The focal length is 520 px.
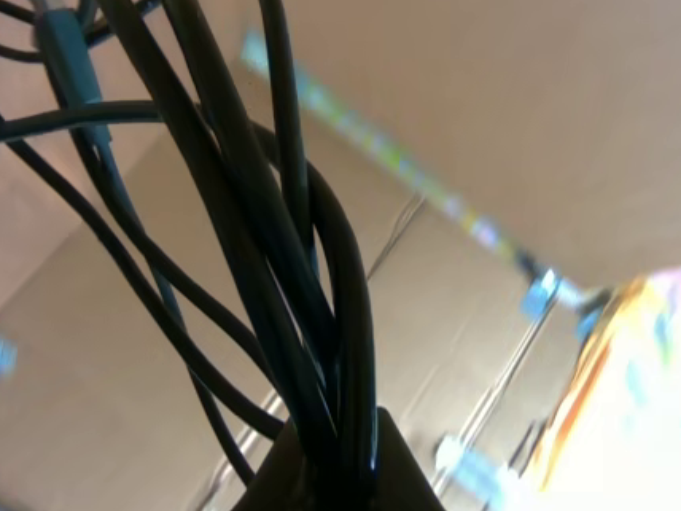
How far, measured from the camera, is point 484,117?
0.690m

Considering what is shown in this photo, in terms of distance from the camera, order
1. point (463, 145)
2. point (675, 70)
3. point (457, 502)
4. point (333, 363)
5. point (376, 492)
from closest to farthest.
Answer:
point (376, 492)
point (333, 363)
point (675, 70)
point (463, 145)
point (457, 502)

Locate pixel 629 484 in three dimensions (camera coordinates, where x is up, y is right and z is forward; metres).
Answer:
(-0.405, 0.511, 0.905)

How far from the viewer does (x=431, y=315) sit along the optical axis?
922 mm

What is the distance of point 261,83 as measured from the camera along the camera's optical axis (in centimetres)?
95.9

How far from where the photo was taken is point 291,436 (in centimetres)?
7.8

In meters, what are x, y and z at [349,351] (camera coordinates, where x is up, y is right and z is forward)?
(-0.015, 0.001, 0.083)

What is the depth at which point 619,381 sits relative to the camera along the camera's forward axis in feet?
3.046

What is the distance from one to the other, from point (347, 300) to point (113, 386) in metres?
0.841

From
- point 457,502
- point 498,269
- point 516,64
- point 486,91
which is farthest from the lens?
point 498,269

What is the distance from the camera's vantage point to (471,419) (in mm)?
898

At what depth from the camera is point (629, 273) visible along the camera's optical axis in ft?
2.533

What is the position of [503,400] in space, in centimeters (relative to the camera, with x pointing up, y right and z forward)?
(-25.4, 28.7, 90.7)

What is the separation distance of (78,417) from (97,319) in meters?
0.152

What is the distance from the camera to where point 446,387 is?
2.959ft

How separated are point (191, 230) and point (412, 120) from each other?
41.0 cm

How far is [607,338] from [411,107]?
1.829 ft

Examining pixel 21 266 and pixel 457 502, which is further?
pixel 457 502

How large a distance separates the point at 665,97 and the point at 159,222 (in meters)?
0.739

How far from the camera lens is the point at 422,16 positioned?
0.610m

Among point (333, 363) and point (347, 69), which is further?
point (347, 69)

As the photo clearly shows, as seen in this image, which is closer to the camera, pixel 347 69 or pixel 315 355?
pixel 315 355

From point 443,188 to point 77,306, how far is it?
0.650 metres
